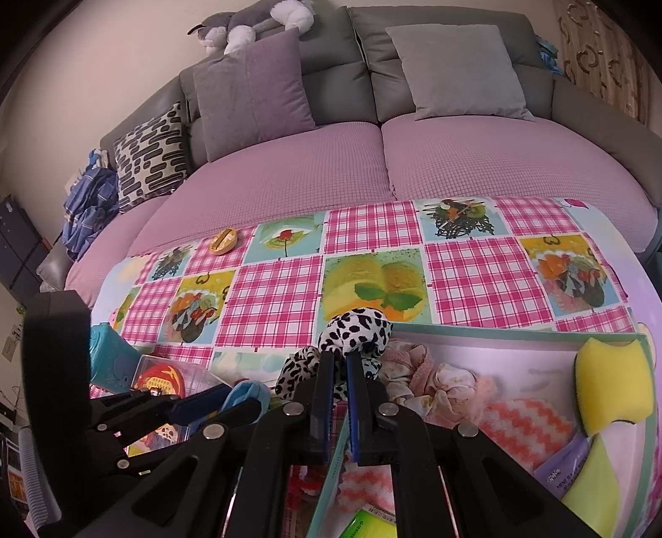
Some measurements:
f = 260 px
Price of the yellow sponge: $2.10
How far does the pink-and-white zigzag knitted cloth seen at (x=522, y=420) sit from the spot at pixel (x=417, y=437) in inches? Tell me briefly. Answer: Roughly 5.6 inches in a straight line.
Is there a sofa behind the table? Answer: Yes, there is a sofa behind the table.
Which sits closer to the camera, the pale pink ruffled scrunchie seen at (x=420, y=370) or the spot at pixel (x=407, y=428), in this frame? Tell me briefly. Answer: The spot at pixel (x=407, y=428).
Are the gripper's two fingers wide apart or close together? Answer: Close together
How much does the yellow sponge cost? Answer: $2.10
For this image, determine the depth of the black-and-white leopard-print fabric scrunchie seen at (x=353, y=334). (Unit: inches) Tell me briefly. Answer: Roughly 5.2 inches.
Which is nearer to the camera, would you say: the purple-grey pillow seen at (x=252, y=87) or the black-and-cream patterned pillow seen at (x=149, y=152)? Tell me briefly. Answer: the purple-grey pillow
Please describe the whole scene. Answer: A robot gripper reaches over a table covered with a pink checked cloth decorated with food pictures. On the table are a tray of fabric items and a yellow sponge, along with a few other small things. Behind it is a grey sofa with pink seat covers, several pillows and a plush toy on top.
